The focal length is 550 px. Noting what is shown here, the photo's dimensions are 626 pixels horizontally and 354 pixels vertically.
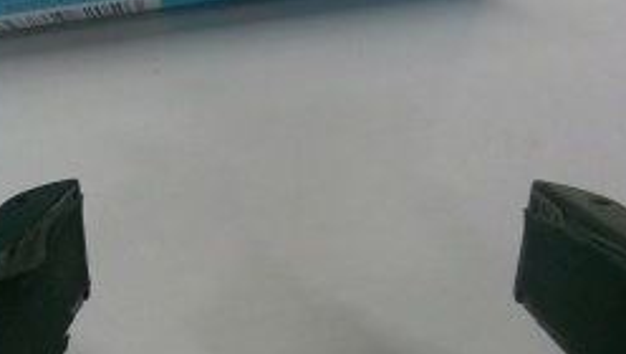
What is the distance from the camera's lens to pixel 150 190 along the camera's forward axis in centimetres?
14.6

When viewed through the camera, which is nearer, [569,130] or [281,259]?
[281,259]

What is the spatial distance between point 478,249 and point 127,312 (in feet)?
0.297

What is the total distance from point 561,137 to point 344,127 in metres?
0.065

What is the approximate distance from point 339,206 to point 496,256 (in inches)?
1.66

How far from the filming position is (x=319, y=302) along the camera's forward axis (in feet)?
0.441

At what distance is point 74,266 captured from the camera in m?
0.086

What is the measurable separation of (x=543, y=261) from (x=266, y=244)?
0.069 meters

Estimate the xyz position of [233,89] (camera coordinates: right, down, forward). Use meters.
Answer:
(-0.025, -0.027, 0.168)

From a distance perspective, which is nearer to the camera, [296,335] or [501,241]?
[296,335]

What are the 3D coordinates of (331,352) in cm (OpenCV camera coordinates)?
(0.4, 4.1, 12.8)

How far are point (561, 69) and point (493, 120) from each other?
0.036 m

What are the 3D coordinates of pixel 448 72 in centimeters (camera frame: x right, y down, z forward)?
(4.3, -3.4, 18.2)

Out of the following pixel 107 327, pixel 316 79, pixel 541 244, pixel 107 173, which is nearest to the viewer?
pixel 541 244

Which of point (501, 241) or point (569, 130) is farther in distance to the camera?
point (569, 130)

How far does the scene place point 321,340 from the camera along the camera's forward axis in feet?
0.426

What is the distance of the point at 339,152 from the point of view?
16.0 centimetres

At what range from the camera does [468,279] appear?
0.469ft

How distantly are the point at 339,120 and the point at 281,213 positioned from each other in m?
0.037

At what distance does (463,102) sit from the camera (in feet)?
0.575

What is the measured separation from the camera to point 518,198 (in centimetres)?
15.8

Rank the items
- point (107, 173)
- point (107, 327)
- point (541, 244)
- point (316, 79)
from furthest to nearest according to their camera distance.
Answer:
1. point (316, 79)
2. point (107, 173)
3. point (107, 327)
4. point (541, 244)

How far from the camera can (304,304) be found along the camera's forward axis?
0.134m
